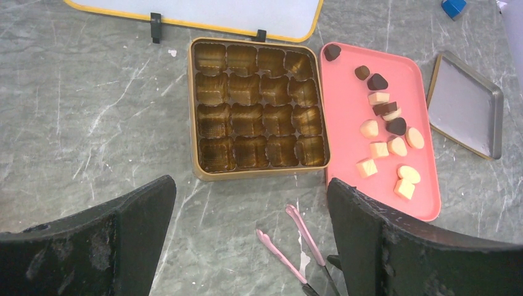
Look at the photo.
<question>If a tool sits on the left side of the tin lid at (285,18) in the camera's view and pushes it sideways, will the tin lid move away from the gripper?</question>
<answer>yes</answer>
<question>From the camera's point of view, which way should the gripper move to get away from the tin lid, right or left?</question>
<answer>left</answer>
